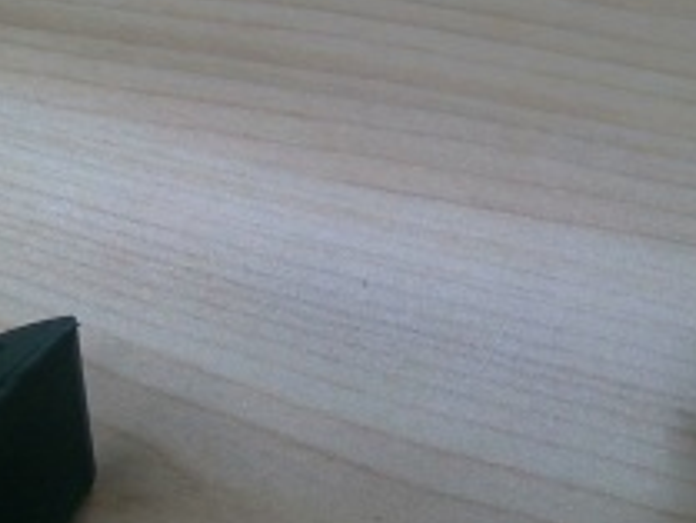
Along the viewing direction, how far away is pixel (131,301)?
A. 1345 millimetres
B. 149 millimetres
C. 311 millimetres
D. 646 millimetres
B.
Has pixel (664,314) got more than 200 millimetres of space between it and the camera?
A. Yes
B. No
B.
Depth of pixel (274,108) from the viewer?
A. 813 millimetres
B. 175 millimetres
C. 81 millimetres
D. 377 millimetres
B.
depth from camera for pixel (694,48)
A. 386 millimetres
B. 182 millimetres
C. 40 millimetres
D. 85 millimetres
B.
